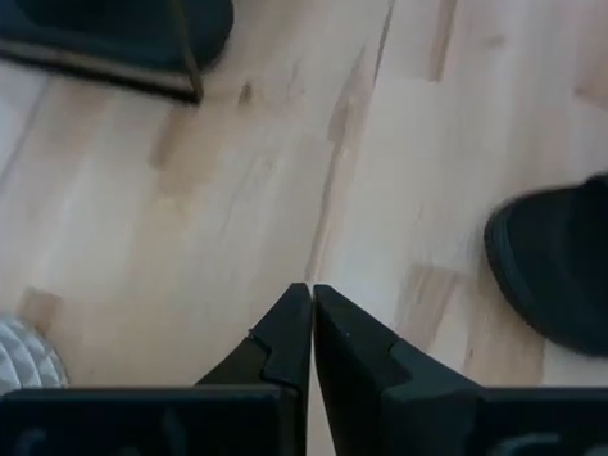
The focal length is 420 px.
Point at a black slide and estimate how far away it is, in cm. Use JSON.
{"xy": [581, 239], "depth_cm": 22.6}
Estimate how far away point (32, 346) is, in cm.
21.9
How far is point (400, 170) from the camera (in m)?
0.27
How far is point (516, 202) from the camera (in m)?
0.23
